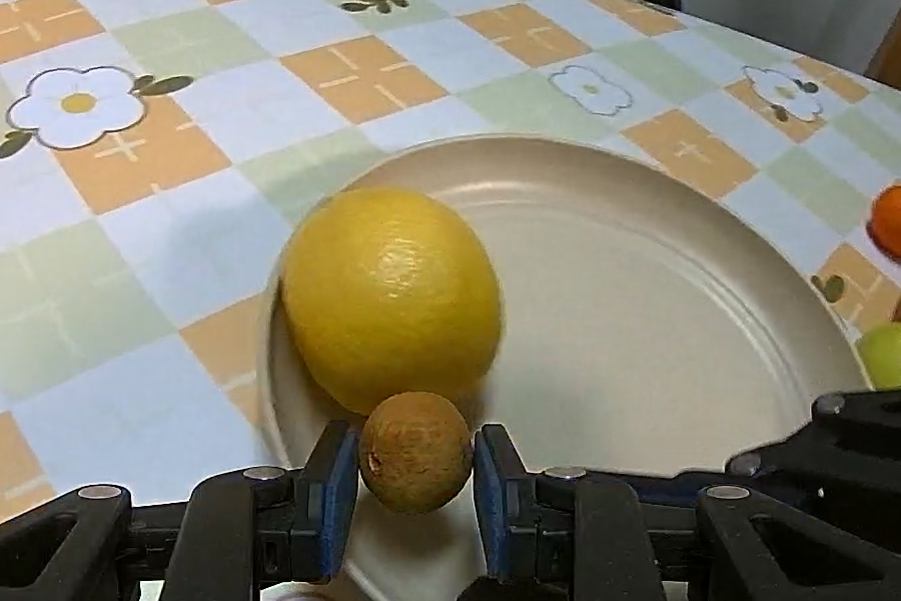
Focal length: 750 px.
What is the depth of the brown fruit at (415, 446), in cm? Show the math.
True span ≈ 2.6 cm
Edge pixels: (415, 391), (415, 514)
Apparent span = 514 - 391 = 123 px
Distance = focal length · true span / apparent span = 750 · 2.6 / 123 = 15.9 cm
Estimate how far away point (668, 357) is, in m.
0.233
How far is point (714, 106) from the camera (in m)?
0.371
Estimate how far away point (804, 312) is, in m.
0.237
